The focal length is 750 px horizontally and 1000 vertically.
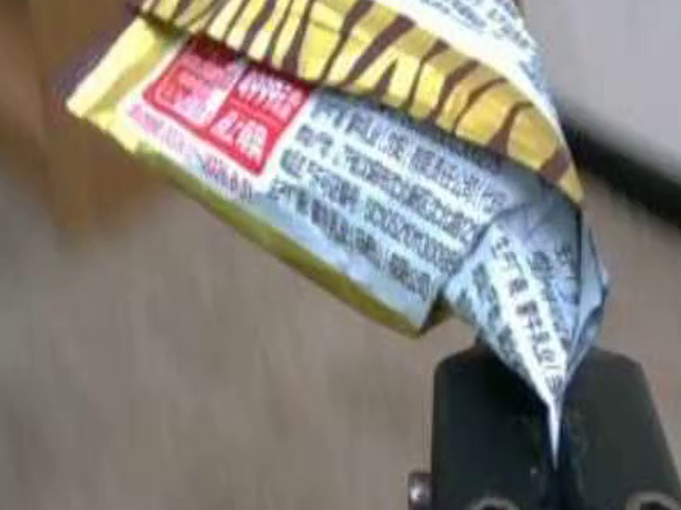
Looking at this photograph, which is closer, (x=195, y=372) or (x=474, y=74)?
(x=474, y=74)

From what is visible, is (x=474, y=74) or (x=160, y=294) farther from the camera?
(x=160, y=294)

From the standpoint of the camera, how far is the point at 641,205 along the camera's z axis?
2.332 feet

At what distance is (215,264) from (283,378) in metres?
0.118

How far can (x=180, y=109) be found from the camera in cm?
13.7

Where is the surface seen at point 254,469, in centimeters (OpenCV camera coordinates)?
(-5.4, 10.4, 48.9)

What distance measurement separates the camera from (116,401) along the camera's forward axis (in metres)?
0.523

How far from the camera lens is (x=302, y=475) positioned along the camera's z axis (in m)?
0.487

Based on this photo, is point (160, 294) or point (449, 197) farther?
point (160, 294)

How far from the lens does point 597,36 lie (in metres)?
0.688

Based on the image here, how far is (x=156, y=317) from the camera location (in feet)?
1.908

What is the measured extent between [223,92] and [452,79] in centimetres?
4.0

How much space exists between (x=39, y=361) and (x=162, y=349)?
0.259ft

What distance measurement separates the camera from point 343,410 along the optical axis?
52.9 cm

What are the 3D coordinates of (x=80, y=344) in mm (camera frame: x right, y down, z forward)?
(-179, 49, 557)

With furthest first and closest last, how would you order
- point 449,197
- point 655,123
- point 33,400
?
point 655,123 → point 33,400 → point 449,197

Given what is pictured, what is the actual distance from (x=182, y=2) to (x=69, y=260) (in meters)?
0.510

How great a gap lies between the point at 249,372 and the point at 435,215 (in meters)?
0.444

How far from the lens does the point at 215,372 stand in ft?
1.798

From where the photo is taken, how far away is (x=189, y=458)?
493 mm

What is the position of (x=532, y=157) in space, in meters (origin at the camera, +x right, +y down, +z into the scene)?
(0.030, -0.012, 0.116)

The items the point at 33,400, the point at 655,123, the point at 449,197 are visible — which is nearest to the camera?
the point at 449,197

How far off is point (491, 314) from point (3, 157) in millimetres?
651
